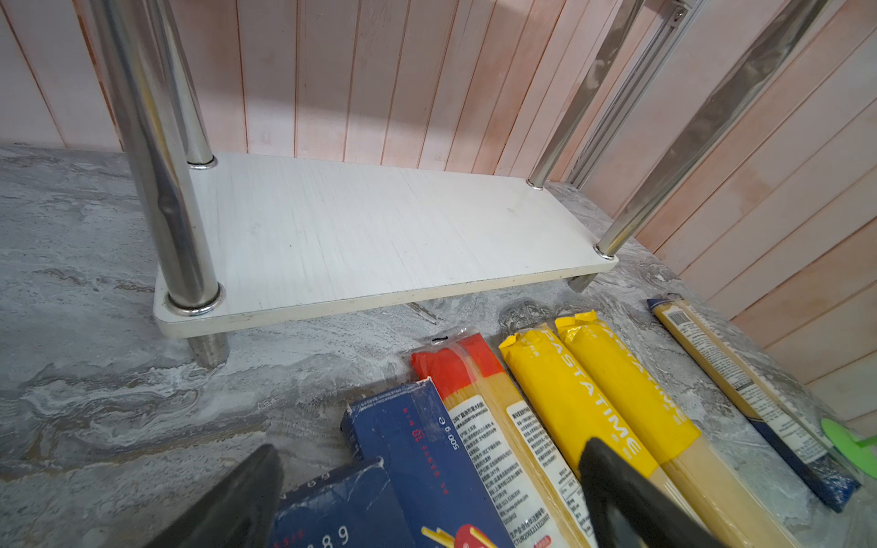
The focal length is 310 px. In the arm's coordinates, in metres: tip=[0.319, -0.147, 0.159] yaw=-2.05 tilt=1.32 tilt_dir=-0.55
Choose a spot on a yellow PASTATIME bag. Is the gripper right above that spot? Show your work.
Yellow PASTATIME bag: at (665, 429)
Going straight down, the gripper lands at: (379, 529)
Offset right in the picture ~ 0.284 m
Offset up in the picture ~ 0.098 m
Picture right, in the arm's axes = (cos(yaw), sin(yaw)) = (cos(-2.05), sin(-2.05)) = (-0.461, -0.887)
Picture up, in the arm's axes = (-sin(yaw), cos(yaw)) = (0.887, -0.461)
Move = offset right * picture right + offset up * picture up = 0.284 * (-0.461, -0.887) + 0.098 * (0.887, -0.461) = (-0.044, -0.297) m
New position = tip + move = (0.319, -0.147) + (-0.044, -0.297) = (0.275, -0.444) m
Distance to move = sqrt((-0.044)**2 + (-0.297)**2) = 0.300 m
Lined up (within 0.02 m)? 0.300 >= 0.02, so no
